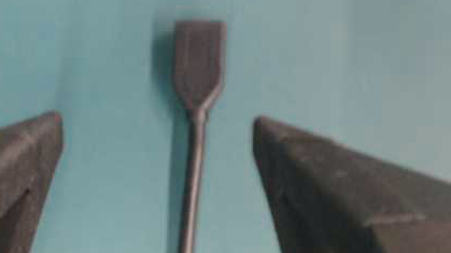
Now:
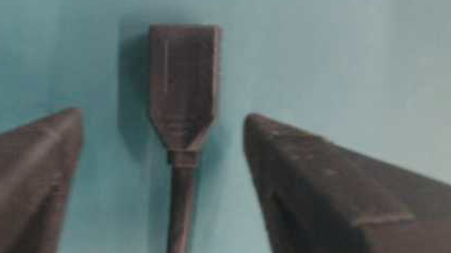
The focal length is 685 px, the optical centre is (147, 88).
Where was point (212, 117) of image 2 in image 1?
[220, 84]
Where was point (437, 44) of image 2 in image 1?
[384, 44]
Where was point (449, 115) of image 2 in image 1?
[395, 96]
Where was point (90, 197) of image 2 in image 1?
[127, 150]
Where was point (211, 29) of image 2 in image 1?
[218, 24]
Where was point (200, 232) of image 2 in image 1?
[210, 179]
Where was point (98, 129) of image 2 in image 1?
[134, 99]
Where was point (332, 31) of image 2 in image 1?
[306, 33]
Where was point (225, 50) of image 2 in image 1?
[229, 44]
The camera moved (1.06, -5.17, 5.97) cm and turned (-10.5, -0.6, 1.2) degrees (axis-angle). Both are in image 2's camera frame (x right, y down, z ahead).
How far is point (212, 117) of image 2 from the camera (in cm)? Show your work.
Same point in image 1: (220, 84)
Lens distortion: small
With the camera's turn undone = (220, 84) rotated by (10.5, 0.6, -1.2) degrees = (227, -45)
Parallax in y = -45 - 117 = -162 px
Pixels from centre = -45 - 88 = -133 px
Depth = (focal length * move down - pixels from centre * move ahead) / parallax = (685 * (-5.17) - (-133) * 5.97) / (-162) = (-3541.45 - (-794.01)) / (-162) = -2747.44 / (-162) = 17.0 cm
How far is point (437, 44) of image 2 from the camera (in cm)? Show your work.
Same point in image 1: (384, 44)
Lens distortion: small
With the camera's turn undone = (384, 44) rotated by (10.5, 0.6, -1.2) degrees = (397, -91)
Parallax in y = -91 - 44 = -135 px
Pixels from centre = -91 - 88 = -179 px
Depth = (focal length * move down - pixels from centre * move ahead) / parallax = (685 * (-5.17) - (-179) * 5.97) / (-135) = (-3541.45 - (-1068.63)) / (-135) = -2472.82 / (-135) = 18.3 cm
